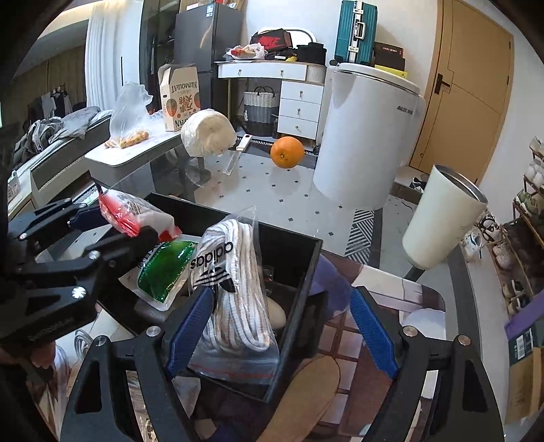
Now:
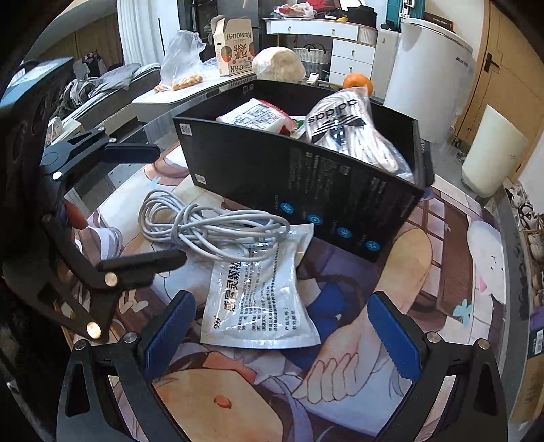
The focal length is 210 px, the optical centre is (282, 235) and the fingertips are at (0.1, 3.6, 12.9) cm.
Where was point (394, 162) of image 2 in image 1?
[265, 336]
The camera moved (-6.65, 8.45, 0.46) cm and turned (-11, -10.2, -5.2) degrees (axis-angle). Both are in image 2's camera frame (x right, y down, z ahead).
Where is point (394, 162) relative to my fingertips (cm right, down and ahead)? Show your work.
Match in image 1: (265, 336)
Lens distortion: too large to triangulate
Depth ≈ 11.5 cm
Right of the camera ≈ 7.3 cm
Down from the camera ≈ -4.7 cm
From the fingertips = (right, down, depth) - fingertips = (7.3, -4.7, 11.5) - (0.1, 3.6, 12.9) = (7.2, -8.3, -1.4) cm
If I closed now, would that point be between the fingertips? no
